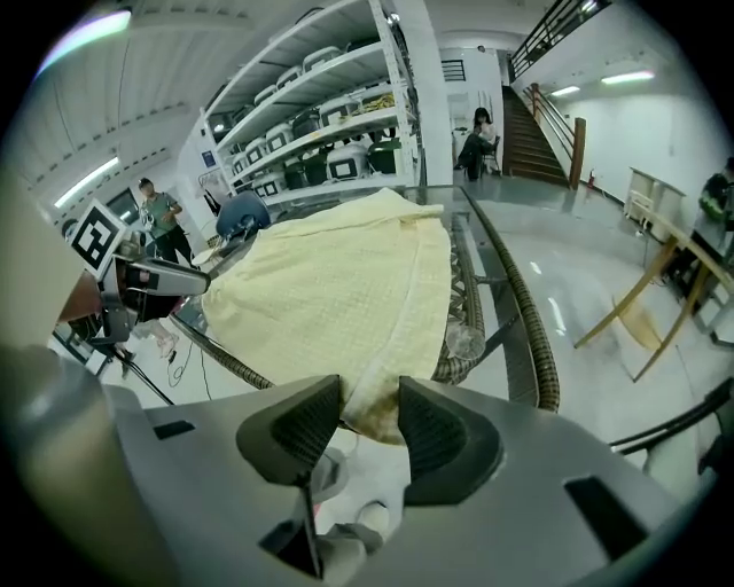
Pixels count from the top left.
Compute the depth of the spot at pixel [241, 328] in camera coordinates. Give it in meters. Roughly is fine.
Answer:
About 0.17 m.
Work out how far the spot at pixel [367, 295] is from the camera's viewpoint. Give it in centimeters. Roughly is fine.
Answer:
Roughly 17 cm.
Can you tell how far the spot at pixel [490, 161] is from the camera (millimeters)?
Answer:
I'd say 2122 mm.
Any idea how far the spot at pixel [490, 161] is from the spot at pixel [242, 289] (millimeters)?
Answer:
roughly 3657 mm
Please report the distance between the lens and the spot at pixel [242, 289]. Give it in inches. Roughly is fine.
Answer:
I'd say 9 in.
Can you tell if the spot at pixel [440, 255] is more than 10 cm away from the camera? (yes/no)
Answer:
yes
